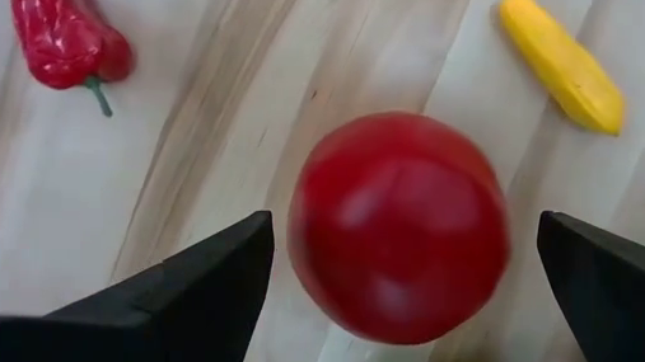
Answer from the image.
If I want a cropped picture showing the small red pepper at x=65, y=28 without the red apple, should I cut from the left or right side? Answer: Right
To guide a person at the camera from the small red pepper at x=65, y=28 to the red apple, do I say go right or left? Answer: Right
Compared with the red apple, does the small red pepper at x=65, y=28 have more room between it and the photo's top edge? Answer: No
